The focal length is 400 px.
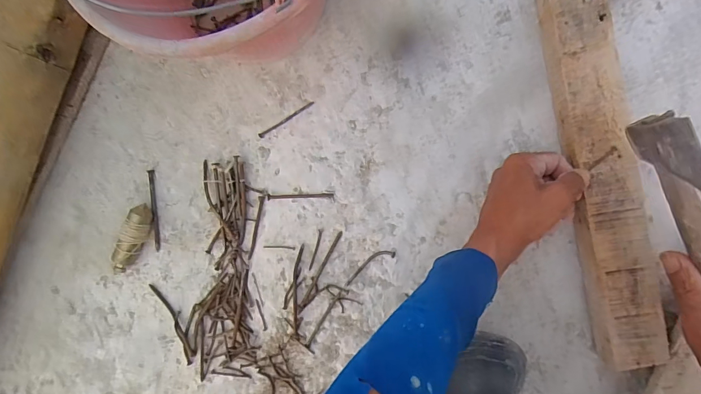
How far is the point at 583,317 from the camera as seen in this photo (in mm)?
426

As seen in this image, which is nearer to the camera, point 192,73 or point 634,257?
point 634,257

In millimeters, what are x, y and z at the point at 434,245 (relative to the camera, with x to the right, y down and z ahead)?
(93, 54, 437)

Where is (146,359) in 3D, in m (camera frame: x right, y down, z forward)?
(-0.238, 0.190, 0.463)

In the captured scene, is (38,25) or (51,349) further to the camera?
(51,349)

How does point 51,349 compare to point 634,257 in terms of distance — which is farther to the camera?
point 51,349

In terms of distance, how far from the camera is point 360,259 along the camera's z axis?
1.471 feet

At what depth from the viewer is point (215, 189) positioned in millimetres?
456

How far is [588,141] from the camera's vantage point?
0.393 meters

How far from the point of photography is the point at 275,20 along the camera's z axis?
0.972ft

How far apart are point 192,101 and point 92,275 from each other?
23.8 cm

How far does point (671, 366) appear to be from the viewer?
0.388 m

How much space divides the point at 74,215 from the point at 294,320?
0.965ft

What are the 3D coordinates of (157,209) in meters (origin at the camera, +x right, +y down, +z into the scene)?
(-0.227, 0.014, 0.465)

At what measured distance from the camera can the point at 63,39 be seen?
0.419 metres

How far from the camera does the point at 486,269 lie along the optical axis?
0.332 meters

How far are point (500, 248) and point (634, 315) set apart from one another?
172 millimetres

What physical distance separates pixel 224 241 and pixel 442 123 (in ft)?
0.929

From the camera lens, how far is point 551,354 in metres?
0.432

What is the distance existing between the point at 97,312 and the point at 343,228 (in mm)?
306

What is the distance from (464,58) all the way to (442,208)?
6.65 inches
